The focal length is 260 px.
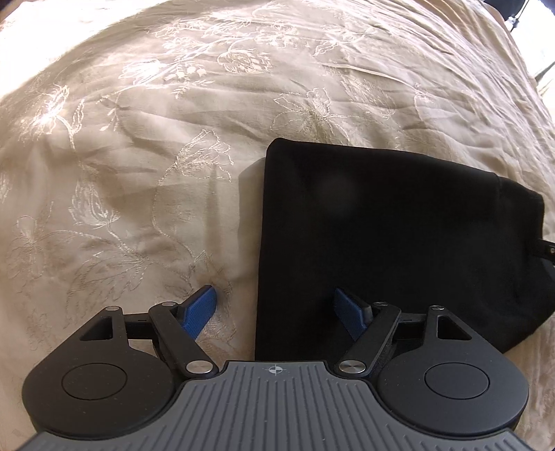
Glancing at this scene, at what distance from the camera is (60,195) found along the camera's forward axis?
0.507ft

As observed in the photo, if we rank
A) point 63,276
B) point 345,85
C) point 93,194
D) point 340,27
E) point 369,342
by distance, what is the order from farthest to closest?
point 340,27
point 345,85
point 93,194
point 63,276
point 369,342

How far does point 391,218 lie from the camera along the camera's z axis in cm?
15.4

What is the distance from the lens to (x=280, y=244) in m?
0.148

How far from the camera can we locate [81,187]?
0.521ft

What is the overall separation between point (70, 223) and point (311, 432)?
0.654ft

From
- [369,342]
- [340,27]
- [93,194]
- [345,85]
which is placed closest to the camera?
[369,342]

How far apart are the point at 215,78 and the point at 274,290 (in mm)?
194

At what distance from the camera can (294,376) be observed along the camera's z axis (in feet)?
0.191

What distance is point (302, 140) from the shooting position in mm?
186

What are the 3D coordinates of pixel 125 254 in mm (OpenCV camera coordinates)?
(-98, 14, 147)

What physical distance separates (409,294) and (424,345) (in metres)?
0.091

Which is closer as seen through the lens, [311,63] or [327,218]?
[327,218]

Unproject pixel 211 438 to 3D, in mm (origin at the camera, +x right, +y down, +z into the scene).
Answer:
(-13, 41, 38)

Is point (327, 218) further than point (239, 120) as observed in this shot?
No

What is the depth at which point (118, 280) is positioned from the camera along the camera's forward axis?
0.460ft

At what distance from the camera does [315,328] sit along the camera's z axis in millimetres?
135

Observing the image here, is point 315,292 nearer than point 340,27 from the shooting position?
Yes

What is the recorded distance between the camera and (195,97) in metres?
0.193

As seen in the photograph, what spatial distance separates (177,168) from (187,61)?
142 millimetres

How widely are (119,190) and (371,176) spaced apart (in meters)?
0.177

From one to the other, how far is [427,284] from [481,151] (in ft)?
0.694

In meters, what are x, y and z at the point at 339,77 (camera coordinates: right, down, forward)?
(0.064, -0.156, 0.221)
